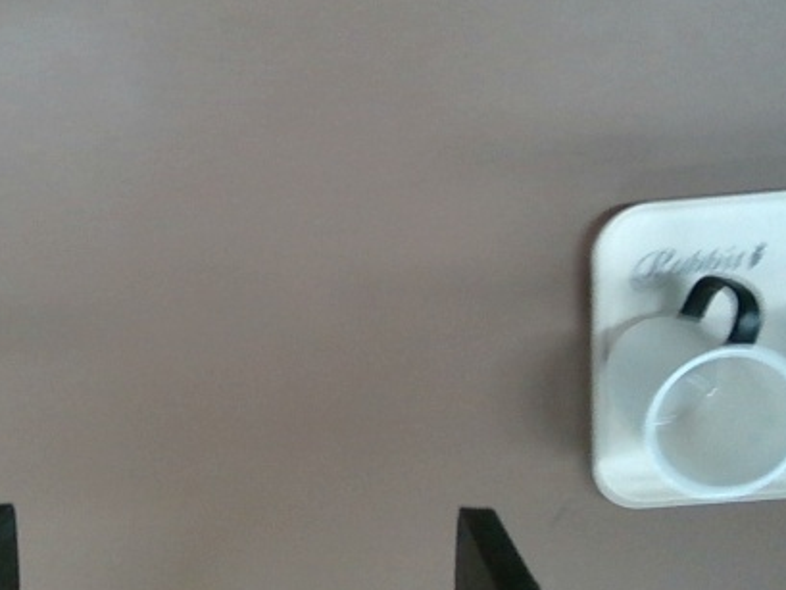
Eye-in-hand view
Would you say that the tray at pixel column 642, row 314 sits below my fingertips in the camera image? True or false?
False.
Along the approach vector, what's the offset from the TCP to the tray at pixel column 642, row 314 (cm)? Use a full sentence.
Looking down the gripper's axis, the fingertips are behind the tray at pixel column 642, row 314 by 34.6 centimetres.
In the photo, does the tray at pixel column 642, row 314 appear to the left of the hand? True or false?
False
